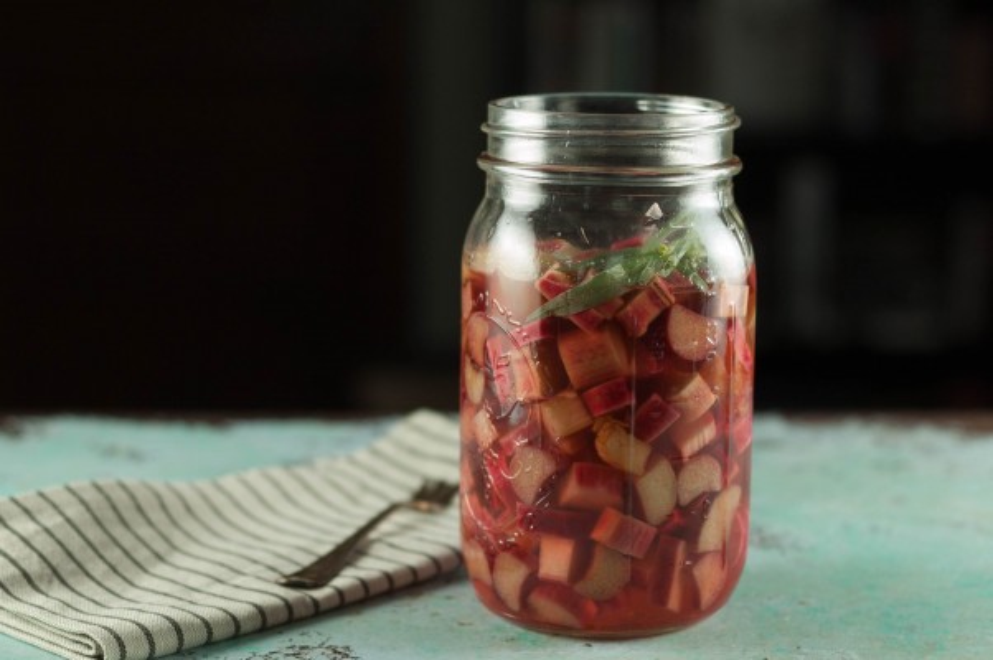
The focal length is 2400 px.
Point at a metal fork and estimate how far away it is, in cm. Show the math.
Location: (343, 550)
Opposite edges: (284, 586), (457, 484)
Apparent size = √((457 − 284)² + (586 − 484)²) = 201 px
True size ≈ 7.3 cm
Depth = focal length × true size / apparent size = 2400 × 7.3 / 201 = 87.2 cm
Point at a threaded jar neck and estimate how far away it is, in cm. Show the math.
Location: (609, 136)
Opposite edges: (487, 136), (731, 139)
Apparent size = √((731 − 487)² + (139 − 136)²) = 244 px
True size ≈ 8.1 cm
Depth = focal length × true size / apparent size = 2400 × 8.1 / 244 = 79.7 cm
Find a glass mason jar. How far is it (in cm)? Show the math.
Location: (609, 367)
Opposite edges: (604, 634), (609, 94)
Apparent size = √((609 − 604)² + (634 − 94)²) = 540 px
True size ≈ 17.9 cm
Depth = focal length × true size / apparent size = 2400 × 17.9 / 540 = 79.6 cm
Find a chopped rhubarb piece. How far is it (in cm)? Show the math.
Location: (624, 533)
Opposite edges: (597, 523), (650, 543)
Apparent size = √((650 − 597)² + (543 − 523)²) = 57 px
True size ≈ 1.9 cm
Depth = focal length × true size / apparent size = 2400 × 1.9 / 57 = 80.0 cm
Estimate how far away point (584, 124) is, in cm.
78.7
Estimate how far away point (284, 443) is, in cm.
106.6
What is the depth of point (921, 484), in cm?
100.0
